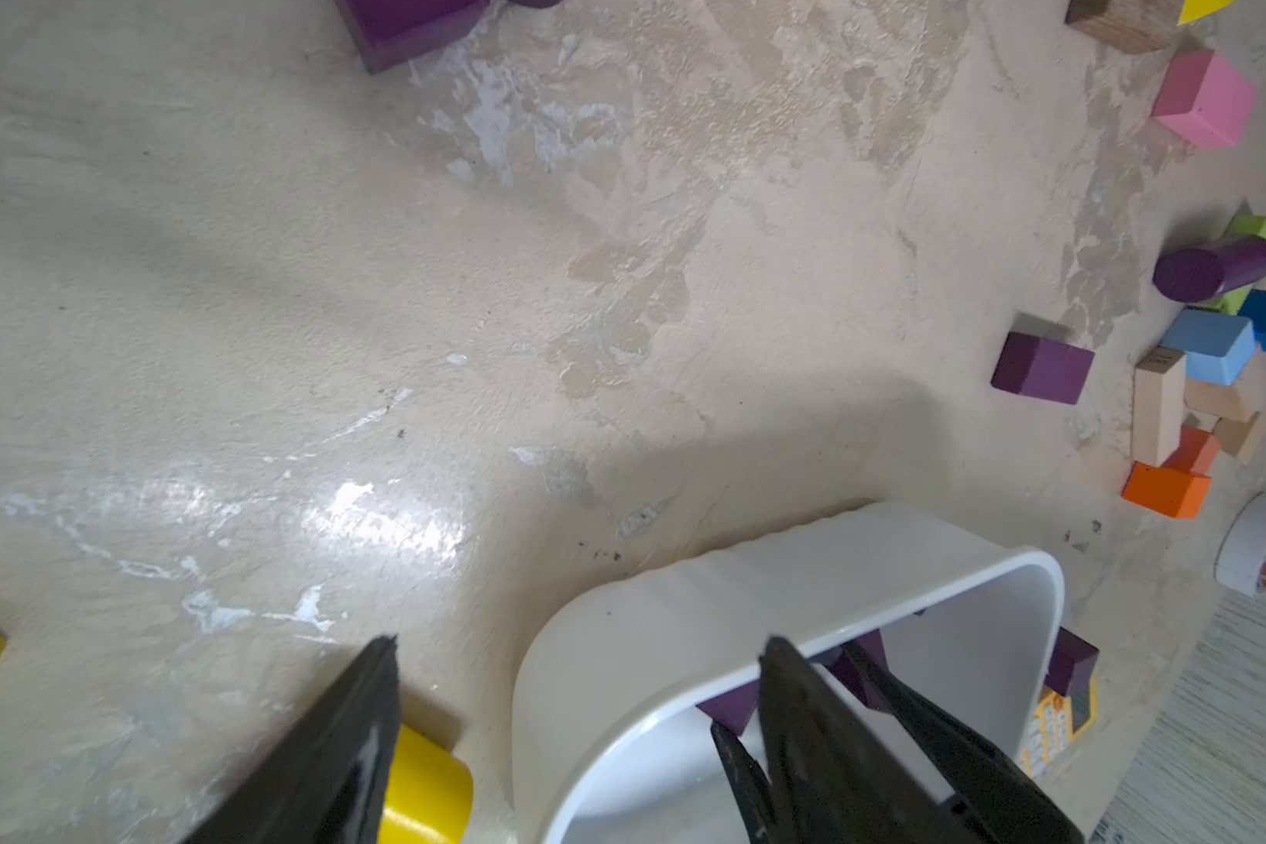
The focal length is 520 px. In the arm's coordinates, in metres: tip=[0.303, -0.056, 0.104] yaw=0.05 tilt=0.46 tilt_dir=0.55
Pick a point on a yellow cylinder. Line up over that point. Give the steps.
Yellow cylinder: pixel (428, 800)
Going straight down, the gripper lands at: (475, 462)
Gap right in the picture ≈ -0.026 m
Gap up in the picture ≈ -0.099 m
Picture right, in the arm's axes = (cos(yaw), sin(yaw)) = (cos(0.05), sin(0.05)) = (0.999, 0.050)
Picture up, in the arm's axes = (-sin(yaw), cos(yaw)) = (-0.050, 0.999)
Move = gap right * picture right + gap up * picture up = -0.026 * (0.999, 0.050) + (-0.099) * (-0.050, 0.999) = (-0.021, -0.100) m
Target = tip + move = (0.303, -0.056) + (-0.021, -0.100) = (0.282, -0.156) m
Length of the move = sqrt((-0.021)^2 + (-0.100)^2) = 0.102 m
Lined up already (within 0.02 m)? 0.102 >= 0.02, so no
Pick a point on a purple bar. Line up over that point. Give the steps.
Purple bar: pixel (1187, 284)
Going straight down, the gripper lands at: (475, 462)
Gap right in the picture ≈ 0.416 m
Gap up in the picture ≈ 0.040 m
Picture right, in the arm's axes = (cos(yaw), sin(yaw)) = (cos(0.05), sin(0.05)) = (0.999, 0.050)
Picture up, in the arm's axes = (-sin(yaw), cos(yaw)) = (-0.050, 0.999)
Move = gap right * picture right + gap up * picture up = 0.416 * (0.999, 0.050) + 0.040 * (-0.050, 0.999) = (0.414, 0.061) m
Target = tip + move = (0.303, -0.056) + (0.414, 0.061) = (0.717, 0.005) m
Length of the move = sqrt(0.414^2 + 0.061^2) = 0.418 m
Lined up already (within 0.02 m)? 0.418 >= 0.02, so no
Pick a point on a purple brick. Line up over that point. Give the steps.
Purple brick: pixel (1042, 368)
Going straight down, the gripper lands at: (475, 462)
Gap right in the picture ≈ 0.290 m
Gap up in the picture ≈ 0.005 m
Picture right, in the arm's axes = (cos(yaw), sin(yaw)) = (cos(0.05), sin(0.05)) = (0.999, 0.050)
Picture up, in the arm's axes = (-sin(yaw), cos(yaw)) = (-0.050, 0.999)
Move = gap right * picture right + gap up * picture up = 0.290 * (0.999, 0.050) + 0.005 * (-0.050, 0.999) = (0.289, 0.019) m
Target = tip + move = (0.303, -0.056) + (0.289, 0.019) = (0.592, -0.037) m
Length of the move = sqrt(0.289^2 + 0.019^2) = 0.290 m
Lined up already (within 0.02 m)? 0.290 >= 0.02, so no
